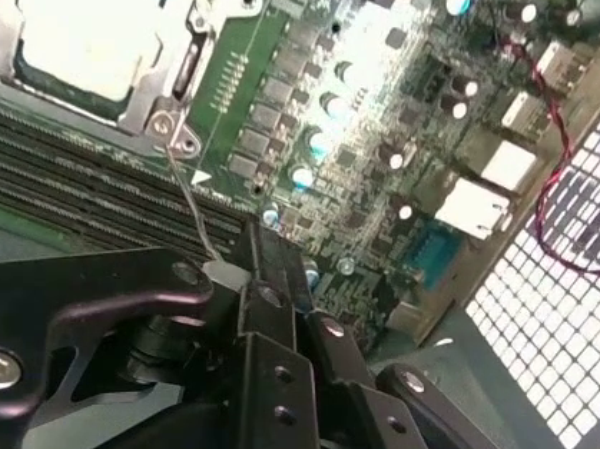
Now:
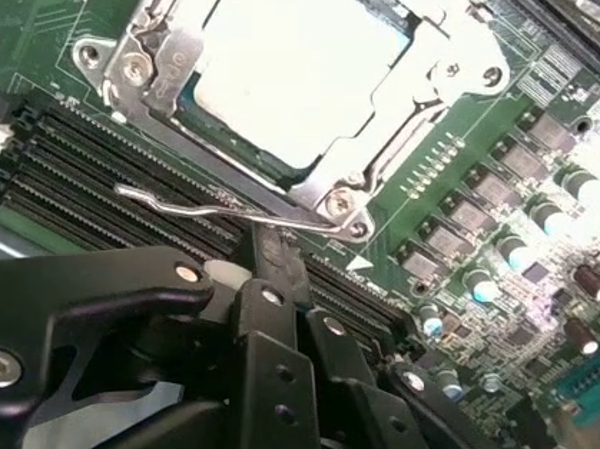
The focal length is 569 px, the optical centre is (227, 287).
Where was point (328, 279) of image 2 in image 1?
[180, 194]
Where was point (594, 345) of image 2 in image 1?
[408, 210]
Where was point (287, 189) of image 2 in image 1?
[116, 120]
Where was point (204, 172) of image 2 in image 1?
[52, 120]
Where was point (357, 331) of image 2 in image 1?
[214, 235]
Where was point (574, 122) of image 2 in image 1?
[328, 25]
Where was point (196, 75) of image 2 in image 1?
[21, 41]
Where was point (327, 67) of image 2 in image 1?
[115, 16]
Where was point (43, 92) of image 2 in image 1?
out of view
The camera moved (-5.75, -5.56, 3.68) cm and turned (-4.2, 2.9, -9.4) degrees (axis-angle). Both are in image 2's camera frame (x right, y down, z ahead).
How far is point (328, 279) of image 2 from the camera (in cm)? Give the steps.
Match in image 1: (180, 194)
Lens distortion: small
With the camera's turn undone = (180, 194) rotated by (4.2, -2.9, 9.4) degrees = (170, 141)
Parallax in x = 170 - 328 = -158 px
Pixels from centre = 170 - 227 = -57 px
Depth = (focal length * move right - pixels from centre * move ahead) / parallax = (569 * (-5.75) - (-57) * 3.68) / (-158) = (-3271.75 - (-209.76)) / (-158) = -3061.99 / (-158) = 19.4 cm
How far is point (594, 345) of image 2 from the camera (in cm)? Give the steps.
Match in image 1: (408, 210)
Lens distortion: small
With the camera's turn undone = (408, 210) rotated by (4.2, -2.9, 9.4) degrees = (392, 197)
Parallax in x = 392 - 594 = -202 px
Pixels from centre = 392 - 227 = 165 px
Depth = (focal length * move right - pixels from centre * move ahead) / parallax = (569 * (-5.75) - 165 * 3.68) / (-202) = (-3271.75 - 607.2) / (-202) = -3878.95 / (-202) = 19.2 cm
